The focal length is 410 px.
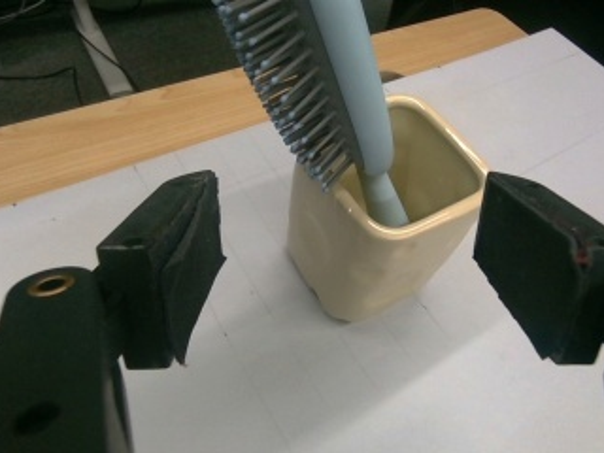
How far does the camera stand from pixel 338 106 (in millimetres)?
145

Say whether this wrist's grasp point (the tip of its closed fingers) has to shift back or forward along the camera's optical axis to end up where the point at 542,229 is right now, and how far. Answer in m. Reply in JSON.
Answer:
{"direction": "back", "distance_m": 0.026}

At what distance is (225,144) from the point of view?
1.103 feet

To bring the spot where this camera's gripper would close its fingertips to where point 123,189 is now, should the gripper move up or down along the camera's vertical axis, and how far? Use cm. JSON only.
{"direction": "up", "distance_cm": 2.2}

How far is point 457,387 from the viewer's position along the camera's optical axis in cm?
24.6

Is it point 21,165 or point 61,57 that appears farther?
point 61,57

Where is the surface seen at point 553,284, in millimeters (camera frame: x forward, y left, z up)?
(78, -50, -11)

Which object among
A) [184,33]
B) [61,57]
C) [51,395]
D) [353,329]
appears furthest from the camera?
[184,33]

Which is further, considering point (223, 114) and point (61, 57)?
point (61, 57)

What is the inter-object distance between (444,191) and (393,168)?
0.038 m

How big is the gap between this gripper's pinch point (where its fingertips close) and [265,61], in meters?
0.061

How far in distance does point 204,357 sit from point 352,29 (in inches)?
7.65

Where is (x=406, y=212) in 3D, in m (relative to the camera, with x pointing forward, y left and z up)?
(0.270, -0.070, 0.009)

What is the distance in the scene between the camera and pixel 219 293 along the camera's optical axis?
0.872 feet

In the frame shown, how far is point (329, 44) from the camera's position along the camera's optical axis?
12.8 centimetres

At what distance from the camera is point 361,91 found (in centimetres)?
13.9

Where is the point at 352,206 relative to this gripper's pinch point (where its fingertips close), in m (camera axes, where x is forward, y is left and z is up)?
(0.070, -0.010, 0.004)

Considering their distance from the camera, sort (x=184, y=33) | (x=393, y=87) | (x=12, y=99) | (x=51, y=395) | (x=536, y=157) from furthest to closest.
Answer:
(x=184, y=33), (x=12, y=99), (x=393, y=87), (x=536, y=157), (x=51, y=395)

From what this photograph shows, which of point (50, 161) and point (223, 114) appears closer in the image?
point (50, 161)

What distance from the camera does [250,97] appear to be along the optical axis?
397mm

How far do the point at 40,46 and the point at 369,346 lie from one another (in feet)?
5.381

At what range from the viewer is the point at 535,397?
246 mm

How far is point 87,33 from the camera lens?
4.646 feet

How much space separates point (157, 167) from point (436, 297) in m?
0.226

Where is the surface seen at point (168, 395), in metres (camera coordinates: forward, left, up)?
(0.230, 0.073, -0.093)

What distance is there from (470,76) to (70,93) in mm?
1296

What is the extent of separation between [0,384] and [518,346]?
11.19 inches
